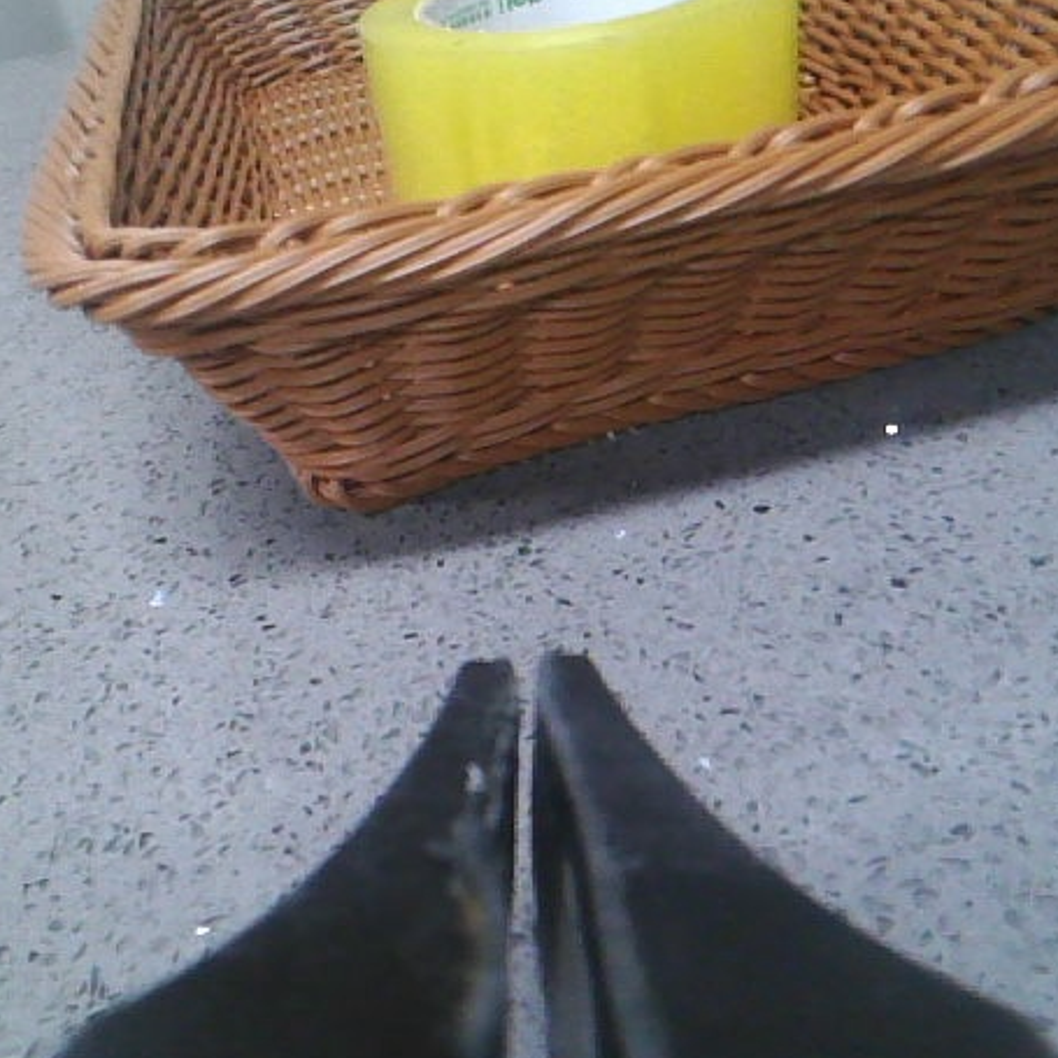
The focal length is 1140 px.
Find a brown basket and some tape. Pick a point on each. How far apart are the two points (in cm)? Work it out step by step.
Brown basket: at (1008, 110), depth ≈ 17.8 cm
Tape: at (517, 68), depth ≈ 24.1 cm
Difference in the image plane ≈ 8.1 cm
Depth difference = 24.1 − 17.8 = 6.3 cm
Straight-line distance = √(difference in the image plane² + depth difference²) = √(8.1² + 6.3²) = 10.3 cm
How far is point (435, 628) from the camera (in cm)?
19.5
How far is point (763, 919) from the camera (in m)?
0.066
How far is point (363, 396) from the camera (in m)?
0.195
